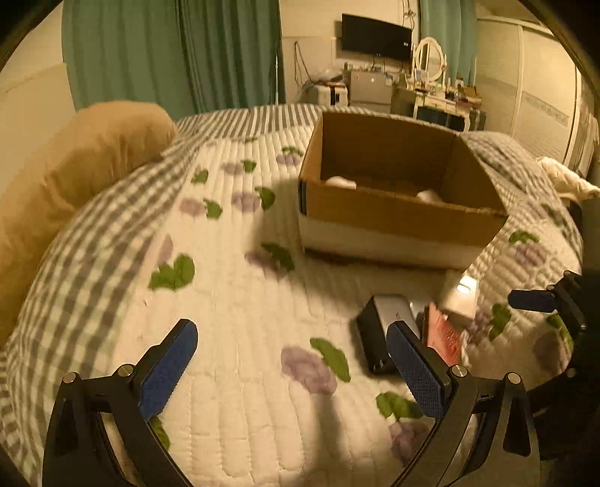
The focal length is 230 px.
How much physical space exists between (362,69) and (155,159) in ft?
6.851

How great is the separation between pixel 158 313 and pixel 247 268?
10.0 centimetres

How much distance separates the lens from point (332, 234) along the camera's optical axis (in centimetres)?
22.5

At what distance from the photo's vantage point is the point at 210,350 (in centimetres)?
12.5

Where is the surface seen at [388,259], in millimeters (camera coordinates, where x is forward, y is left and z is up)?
(238, -107, -3)

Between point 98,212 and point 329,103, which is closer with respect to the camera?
point 98,212

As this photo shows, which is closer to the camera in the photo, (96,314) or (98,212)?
(96,314)

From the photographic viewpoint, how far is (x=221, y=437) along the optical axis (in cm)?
8.5

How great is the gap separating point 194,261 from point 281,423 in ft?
0.435

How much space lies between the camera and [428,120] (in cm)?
186.8

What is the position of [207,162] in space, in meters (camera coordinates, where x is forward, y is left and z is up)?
(0.359, 0.144, 0.163)

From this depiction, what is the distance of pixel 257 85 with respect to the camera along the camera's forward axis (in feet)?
5.948

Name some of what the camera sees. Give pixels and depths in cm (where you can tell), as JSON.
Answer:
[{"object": "dressing table", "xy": [439, 94], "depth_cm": 149.1}, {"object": "flat white box", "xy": [461, 296], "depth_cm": 20.3}, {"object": "wardrobe", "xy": [540, 109]}, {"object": "grey-topped black box", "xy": [379, 337], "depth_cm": 17.5}, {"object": "pink floral box", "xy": [443, 333], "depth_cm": 17.1}, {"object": "tan pillow", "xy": [68, 180]}]

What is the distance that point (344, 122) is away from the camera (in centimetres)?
29.1

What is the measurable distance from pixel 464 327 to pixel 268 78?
2.446 meters

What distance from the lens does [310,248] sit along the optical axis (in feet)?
0.854

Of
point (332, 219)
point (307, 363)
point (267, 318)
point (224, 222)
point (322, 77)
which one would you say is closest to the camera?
point (307, 363)

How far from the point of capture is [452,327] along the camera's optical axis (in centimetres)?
18.3
